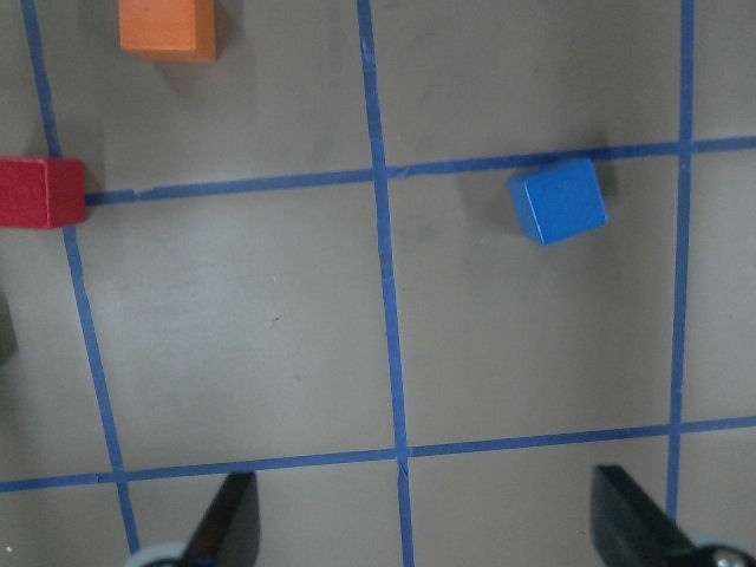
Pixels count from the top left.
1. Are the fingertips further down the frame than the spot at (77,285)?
Yes
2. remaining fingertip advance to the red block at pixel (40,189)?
22.8 centimetres
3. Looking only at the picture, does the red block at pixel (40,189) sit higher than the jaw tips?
Yes
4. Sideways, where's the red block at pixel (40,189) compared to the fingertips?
Left by 24.8 centimetres
